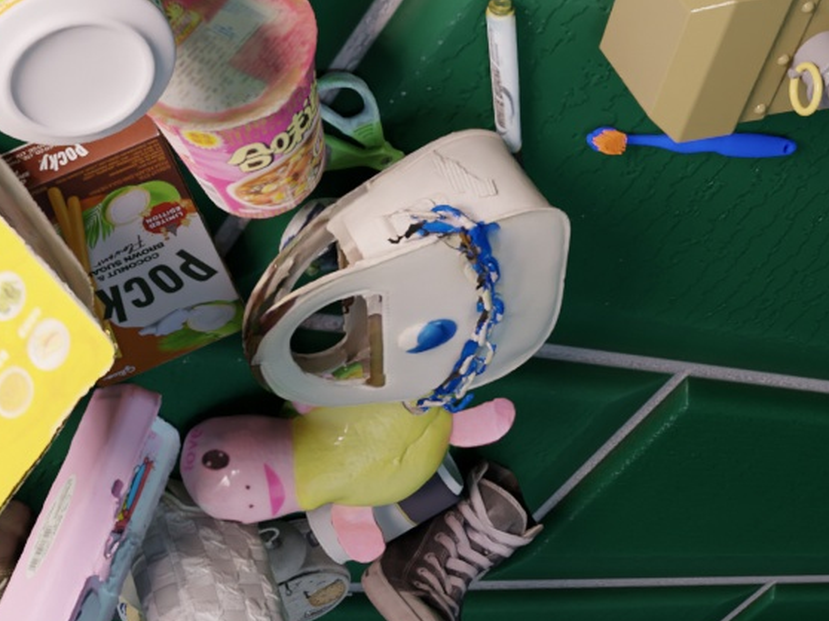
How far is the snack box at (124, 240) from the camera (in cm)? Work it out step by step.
Opposite edges: (84, 143), (181, 356)
True span ≈ 13.4 cm
Apparent span = √((181 − 84)² + (356 − 143)²) = 234 px
Focal length ≈ 1360 px
Distance = focal length × true span ÷ apparent span = 1360 × 13.4 ÷ 234 = 77.9 cm
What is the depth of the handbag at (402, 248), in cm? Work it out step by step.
Opposite edges: (249, 295), (564, 293)
True span ≈ 18.9 cm
Apparent span = √((564 − 249)² + (295 − 293)²) = 315 px
Distance = focal length × true span ÷ apparent span = 1360 × 18.9 ÷ 315 = 81.6 cm
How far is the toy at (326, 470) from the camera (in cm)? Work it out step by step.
Opposite edges: (182, 443), (508, 430)
True span ≈ 23.0 cm
Apparent span = √((508 − 182)² + (443 − 430)²) = 326 px
Distance = focal length × true span ÷ apparent span = 1360 × 23.0 ÷ 326 = 96.0 cm
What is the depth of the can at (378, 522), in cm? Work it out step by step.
Opposite edges: (318, 542), (463, 484)
True span ≈ 12.3 cm
Apparent span = √((463 − 318)² + (542 − 484)²) = 156 px
Distance = focal length × true span ÷ apparent span = 1360 × 12.3 ÷ 156 = 107.2 cm
